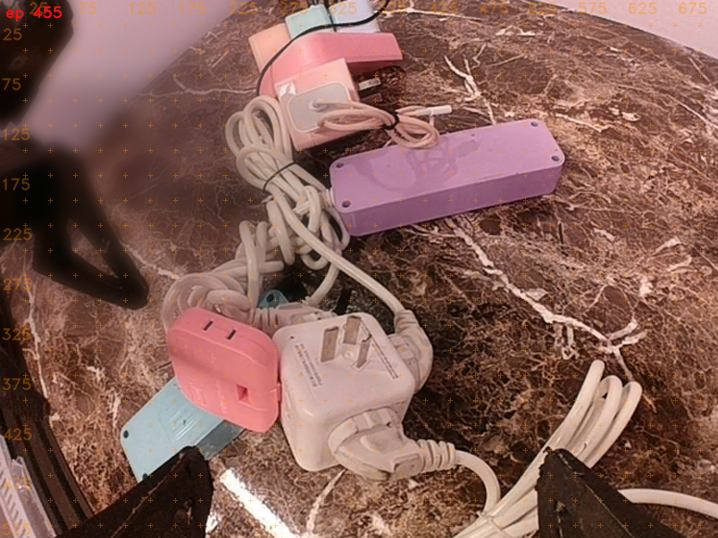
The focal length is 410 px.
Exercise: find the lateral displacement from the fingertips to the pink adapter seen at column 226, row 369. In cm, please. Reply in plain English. 7 centimetres to the left or so.
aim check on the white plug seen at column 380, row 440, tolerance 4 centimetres No
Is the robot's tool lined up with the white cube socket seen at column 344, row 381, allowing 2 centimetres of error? No
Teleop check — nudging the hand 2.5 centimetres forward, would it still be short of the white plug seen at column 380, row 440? Yes
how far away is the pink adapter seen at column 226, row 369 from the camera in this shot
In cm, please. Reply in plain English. It's about 18 centimetres away.
